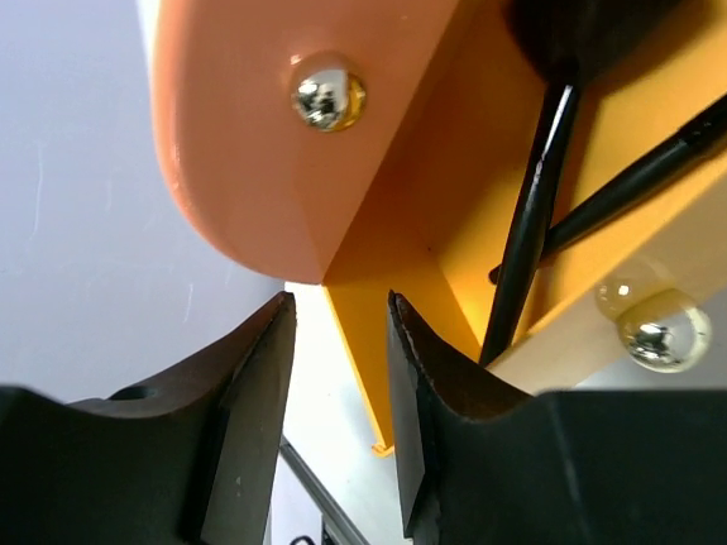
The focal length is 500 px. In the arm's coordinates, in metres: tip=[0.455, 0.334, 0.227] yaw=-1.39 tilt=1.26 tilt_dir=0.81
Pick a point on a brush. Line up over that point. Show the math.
Brush: at (532, 229)
Where the gripper would land: (574, 291)
Error right in the picture ≈ -0.002 m
Error up in the picture ≈ 0.025 m
Picture right, in the arm's axes = (cos(yaw), sin(yaw)) = (cos(-1.39), sin(-1.39)) = (0.180, -0.984)
Picture up, in the arm's axes = (-sin(yaw), cos(yaw)) = (0.984, 0.180)
Move = error right * picture right + error up * picture up = -0.002 * (0.180, -0.984) + 0.025 * (0.984, 0.180) = (0.024, 0.006) m
New position = tip + move = (0.455, 0.334) + (0.024, 0.006) = (0.479, 0.340) m
Distance to move = sqrt(0.024^2 + 0.006^2) = 0.025 m
Lined up before moving (within 0.02 m)? 0.025 >= 0.02, so no
